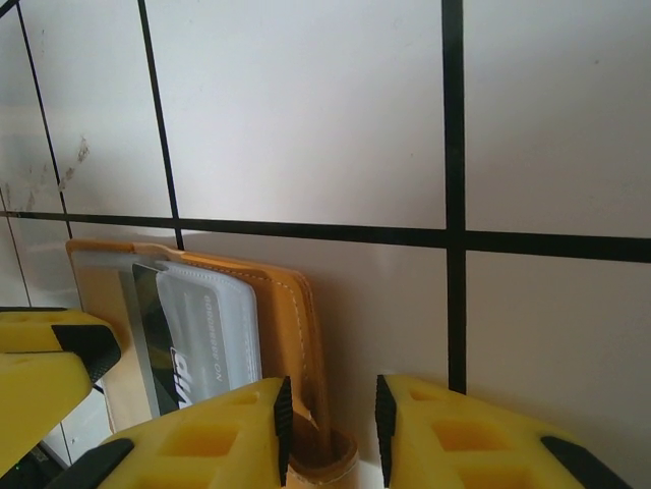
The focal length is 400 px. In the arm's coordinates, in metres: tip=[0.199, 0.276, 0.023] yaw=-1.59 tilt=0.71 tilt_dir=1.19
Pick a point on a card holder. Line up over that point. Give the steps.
Card holder: at (323, 453)
Spot straight below the gripper: (366, 372)
Gap right in the image ≈ -0.008 m
Gap up in the image ≈ -0.021 m
Image right, in the arm's axes = (cos(yaw), sin(yaw)) = (cos(-1.59), sin(-1.59)) = (-0.019, -1.000)
Image up, in the arm's axes = (-sin(yaw), cos(yaw)) = (1.000, -0.019)
Move = gap right × image right + gap up × image up = -0.008 × (-0.019, -1.000) + (-0.021) × (1.000, -0.019) = (-0.021, 0.008) m
New position = tip + move = (0.199, 0.276) + (-0.021, 0.008) = (0.178, 0.284) m
Distance to move = √((-0.021)² + 0.008²) = 0.022 m
Lined up already (within 0.02 m)? 0.022 ≥ 0.02, so no
